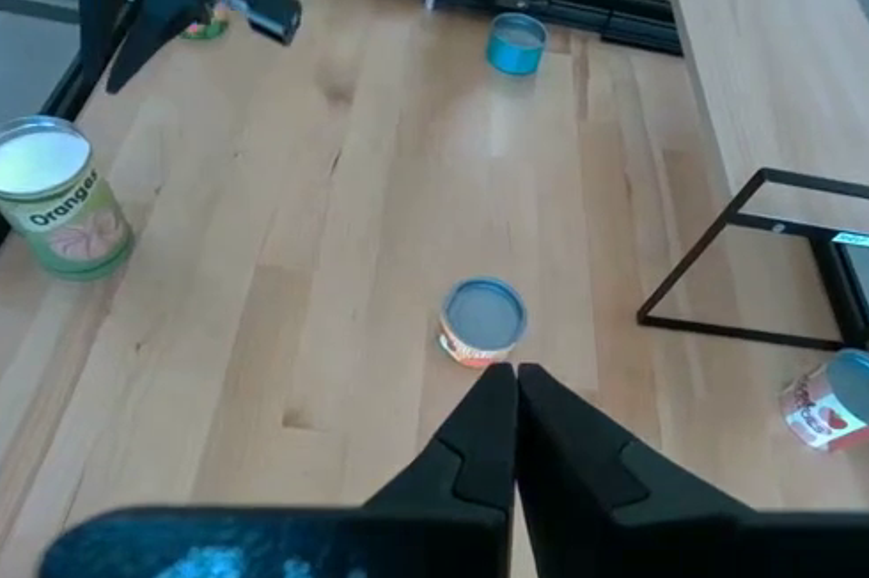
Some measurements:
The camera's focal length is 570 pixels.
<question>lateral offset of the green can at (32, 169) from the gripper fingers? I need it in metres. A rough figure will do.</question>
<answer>left: 0.28 metres</answer>
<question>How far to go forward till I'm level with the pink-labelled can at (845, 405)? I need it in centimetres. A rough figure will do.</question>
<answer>27 centimetres</answer>
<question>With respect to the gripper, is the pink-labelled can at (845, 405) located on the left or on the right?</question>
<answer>right</answer>
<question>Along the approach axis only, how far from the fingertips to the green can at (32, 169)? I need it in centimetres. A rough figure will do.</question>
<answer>27 centimetres</answer>
